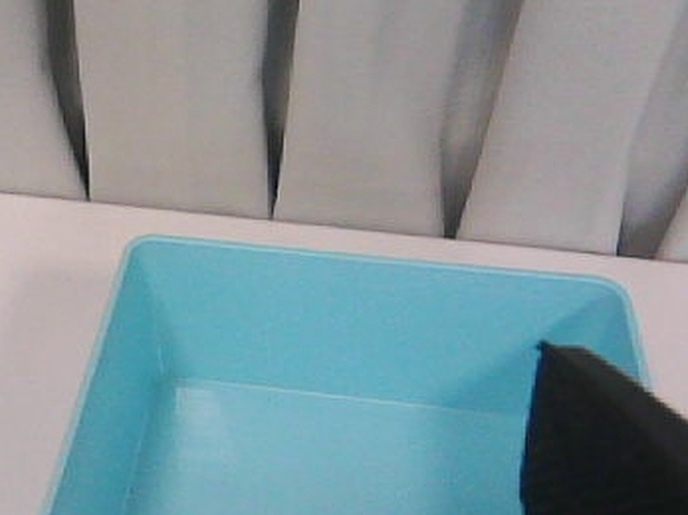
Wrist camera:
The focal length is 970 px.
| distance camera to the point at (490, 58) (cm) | 57.8 |
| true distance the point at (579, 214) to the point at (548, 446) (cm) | 53.5 |
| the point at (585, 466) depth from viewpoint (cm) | 10.5 |
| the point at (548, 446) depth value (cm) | 11.4 |
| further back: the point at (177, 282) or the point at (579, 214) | point at (579, 214) |
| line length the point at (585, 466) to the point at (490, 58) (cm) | 49.6 |
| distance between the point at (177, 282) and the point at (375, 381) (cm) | 12.4 |
